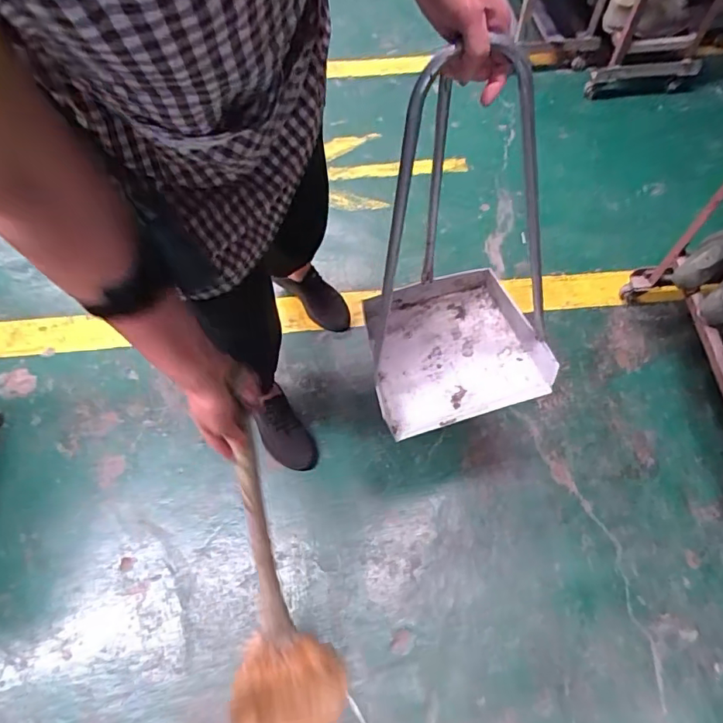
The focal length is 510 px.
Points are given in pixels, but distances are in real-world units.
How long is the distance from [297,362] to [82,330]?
1.927 ft

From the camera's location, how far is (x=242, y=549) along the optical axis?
1.105 meters

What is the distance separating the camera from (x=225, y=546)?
3.645 feet

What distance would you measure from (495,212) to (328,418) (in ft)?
2.652

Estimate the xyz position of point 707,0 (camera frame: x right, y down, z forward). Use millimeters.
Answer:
(1084, -1125, 1637)

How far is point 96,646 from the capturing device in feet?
3.347

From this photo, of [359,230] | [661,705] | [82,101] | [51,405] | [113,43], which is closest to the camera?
[113,43]

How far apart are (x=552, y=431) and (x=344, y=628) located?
64.9 cm

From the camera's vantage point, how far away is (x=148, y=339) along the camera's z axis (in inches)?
19.32

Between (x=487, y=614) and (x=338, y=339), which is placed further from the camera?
(x=338, y=339)

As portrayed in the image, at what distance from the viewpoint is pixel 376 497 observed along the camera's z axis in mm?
1134

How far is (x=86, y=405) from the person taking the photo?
128.1cm

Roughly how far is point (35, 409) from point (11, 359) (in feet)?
0.584

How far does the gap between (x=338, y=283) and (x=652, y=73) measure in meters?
1.307

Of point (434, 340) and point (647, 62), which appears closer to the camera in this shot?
point (434, 340)

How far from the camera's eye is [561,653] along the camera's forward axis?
97.6cm

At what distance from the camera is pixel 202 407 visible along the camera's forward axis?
21.70 inches

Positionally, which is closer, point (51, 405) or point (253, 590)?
point (253, 590)

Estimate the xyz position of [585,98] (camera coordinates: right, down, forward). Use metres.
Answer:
(0.776, -0.905, 1.799)

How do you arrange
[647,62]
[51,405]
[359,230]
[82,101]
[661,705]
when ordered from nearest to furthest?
1. [82,101]
2. [661,705]
3. [51,405]
4. [359,230]
5. [647,62]

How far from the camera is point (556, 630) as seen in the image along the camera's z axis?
99.8 cm

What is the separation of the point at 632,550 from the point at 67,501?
1268mm

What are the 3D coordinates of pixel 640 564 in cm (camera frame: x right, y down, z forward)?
(60.1, 43.8, 104.6)
